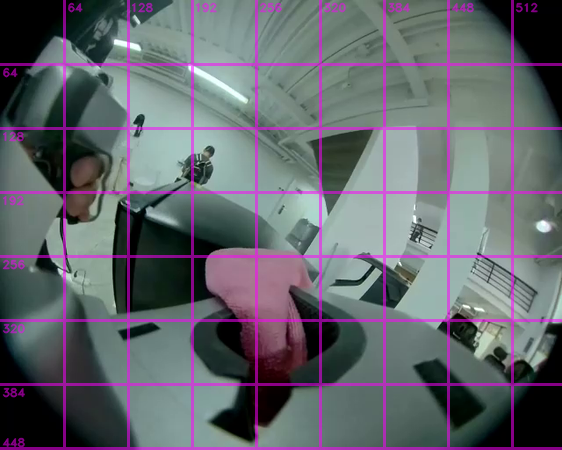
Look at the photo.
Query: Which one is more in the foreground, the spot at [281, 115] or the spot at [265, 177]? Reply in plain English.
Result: The spot at [281, 115] and the spot at [265, 177] differ in depth, and the closer of them is the spot at [281, 115].
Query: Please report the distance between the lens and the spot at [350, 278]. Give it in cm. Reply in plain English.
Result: The distance between the lens and the spot at [350, 278] is 110 cm.
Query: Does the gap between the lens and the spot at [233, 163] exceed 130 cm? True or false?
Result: true
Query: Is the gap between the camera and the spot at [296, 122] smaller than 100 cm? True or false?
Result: false
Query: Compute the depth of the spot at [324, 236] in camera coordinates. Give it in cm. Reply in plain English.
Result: In camera coordinates, the spot at [324, 236] has a depth of 120 cm.
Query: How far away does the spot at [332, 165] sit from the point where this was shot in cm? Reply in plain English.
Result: In camera coordinates, the spot at [332, 165] has a depth of 230 cm.
